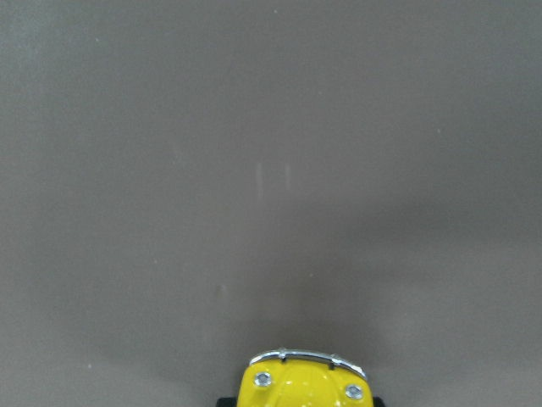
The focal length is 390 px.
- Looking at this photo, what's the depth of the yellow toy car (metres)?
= 0.134
